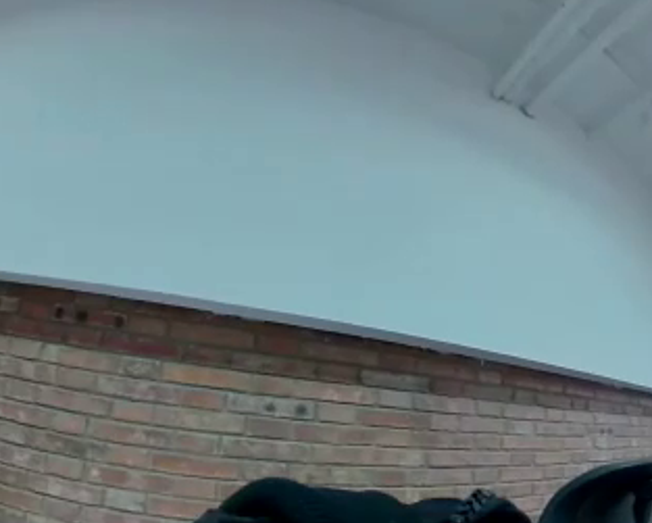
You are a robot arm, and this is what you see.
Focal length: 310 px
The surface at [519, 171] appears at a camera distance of 1254 millimeters.
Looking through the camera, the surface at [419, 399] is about 852 millimeters away.
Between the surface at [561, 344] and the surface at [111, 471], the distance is 1498 millimeters.
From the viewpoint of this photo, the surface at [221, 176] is 907 millimeters away.
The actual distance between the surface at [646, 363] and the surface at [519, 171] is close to 1161 millimeters.
